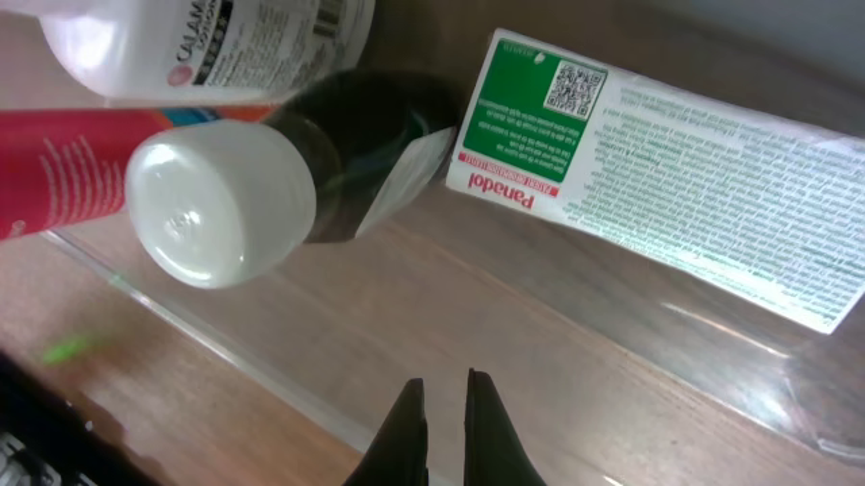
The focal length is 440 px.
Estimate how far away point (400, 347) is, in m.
0.215
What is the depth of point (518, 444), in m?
0.066
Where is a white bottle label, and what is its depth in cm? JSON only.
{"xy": [257, 45], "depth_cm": 12.5}
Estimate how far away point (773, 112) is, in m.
0.141
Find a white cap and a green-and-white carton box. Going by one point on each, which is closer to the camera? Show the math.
White cap: at (220, 189), depth ≈ 8.2 cm
Green-and-white carton box: at (719, 186), depth ≈ 12.3 cm
Comparison: 8.2 < 12.3
Closer to the camera: white cap
